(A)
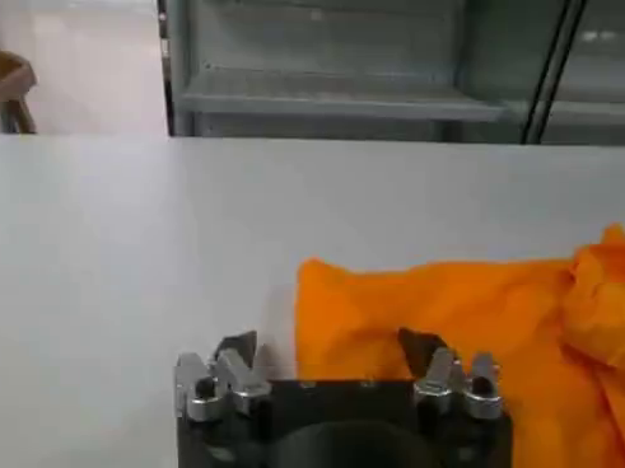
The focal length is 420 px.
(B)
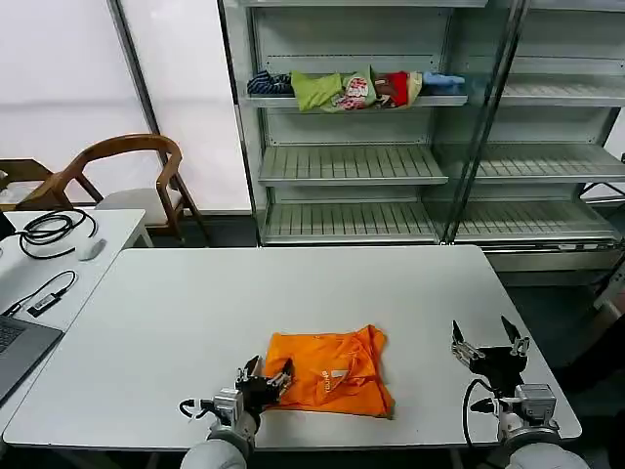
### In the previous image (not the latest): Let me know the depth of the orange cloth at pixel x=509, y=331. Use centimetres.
25.5 centimetres

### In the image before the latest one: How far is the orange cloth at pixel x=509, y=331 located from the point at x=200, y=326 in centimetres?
18.6 centimetres

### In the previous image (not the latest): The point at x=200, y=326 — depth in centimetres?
24.6 centimetres

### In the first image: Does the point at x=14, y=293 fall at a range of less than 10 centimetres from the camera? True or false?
false

